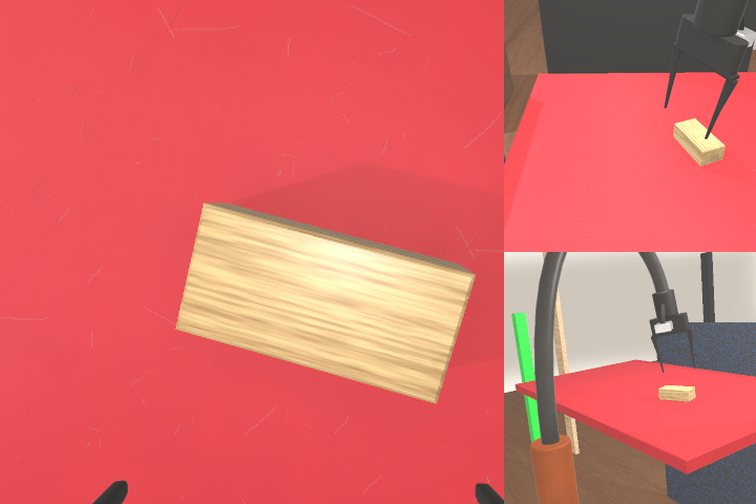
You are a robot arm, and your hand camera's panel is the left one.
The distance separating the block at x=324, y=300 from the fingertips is 2.5 in.
